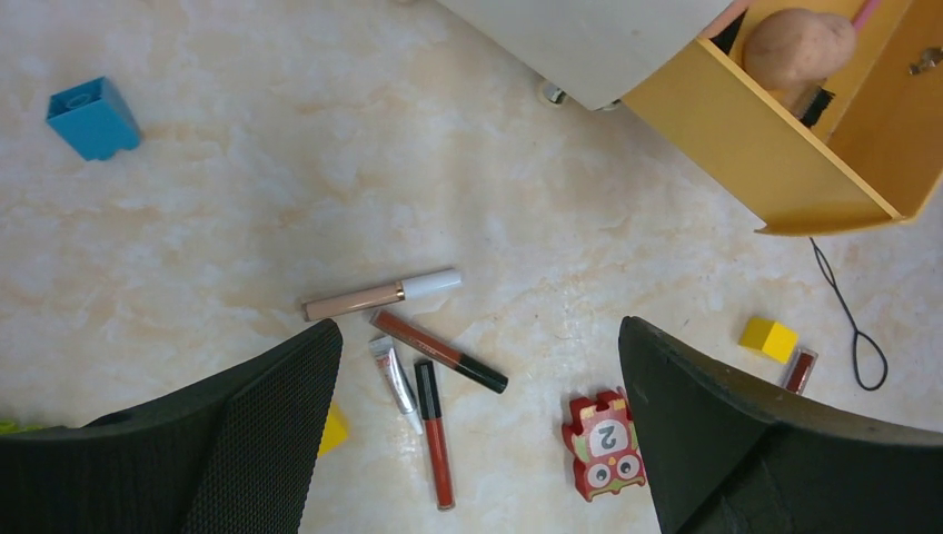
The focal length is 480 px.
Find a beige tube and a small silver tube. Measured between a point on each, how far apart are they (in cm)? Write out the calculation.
Beige tube: pixel (361, 297), depth ≈ 31.4 cm
Small silver tube: pixel (381, 345), depth ≈ 32.2 cm
Difference across the image ≈ 3.4 cm
Depth difference = 32.2 - 31.4 = 0.8 cm
Distance = √(difference across the image² + depth difference²) = √(3.4² + 0.8²) = 3.5 cm
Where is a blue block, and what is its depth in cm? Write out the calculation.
Location: (89, 117)
Opposite edges: (77, 85), (106, 159)
Size in pixels = √((106 - 77)² + (159 - 85)²) = 79 px
Real size ≈ 4.6 cm
Distance = focal length · real size / size in pixels = 480 · 4.6 / 79 = 27.9 cm
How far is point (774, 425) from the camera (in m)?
0.070
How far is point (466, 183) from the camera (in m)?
0.336
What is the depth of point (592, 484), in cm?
34.1
